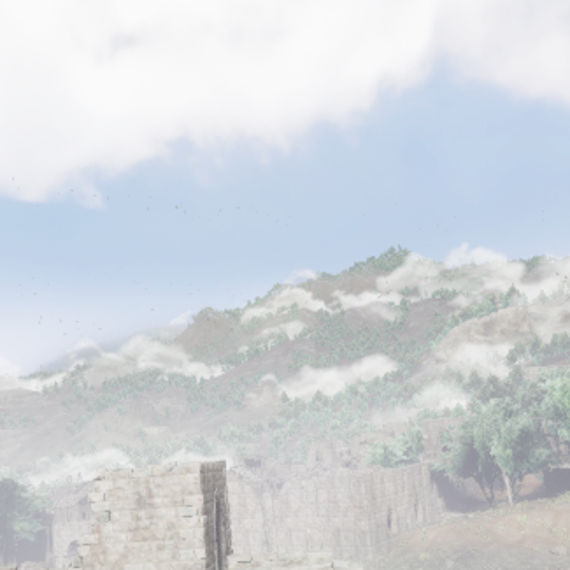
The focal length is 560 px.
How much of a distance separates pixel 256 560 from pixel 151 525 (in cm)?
604

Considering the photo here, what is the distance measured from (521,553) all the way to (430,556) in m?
7.35

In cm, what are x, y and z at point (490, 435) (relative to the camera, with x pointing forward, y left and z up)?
(5260, -1998, -1512)

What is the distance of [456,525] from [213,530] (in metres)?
34.1

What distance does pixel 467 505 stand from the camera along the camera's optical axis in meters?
63.8

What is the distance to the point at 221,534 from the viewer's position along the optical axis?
2416 cm

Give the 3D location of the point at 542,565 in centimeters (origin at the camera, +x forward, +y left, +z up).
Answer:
(4027, -2016, -2210)

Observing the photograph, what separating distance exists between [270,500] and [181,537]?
1230 inches

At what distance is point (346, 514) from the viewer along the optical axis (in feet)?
151

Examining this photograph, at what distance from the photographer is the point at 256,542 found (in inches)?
1973

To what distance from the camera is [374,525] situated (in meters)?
45.3

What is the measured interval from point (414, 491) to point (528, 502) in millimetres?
11085

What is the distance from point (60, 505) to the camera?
73.6m

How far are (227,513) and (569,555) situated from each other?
104 feet

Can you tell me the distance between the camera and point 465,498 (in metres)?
67.5

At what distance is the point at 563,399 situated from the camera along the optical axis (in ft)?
159

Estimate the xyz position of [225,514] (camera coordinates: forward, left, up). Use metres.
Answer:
(25.45, 2.88, -11.26)

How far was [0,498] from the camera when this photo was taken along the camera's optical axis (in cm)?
7417
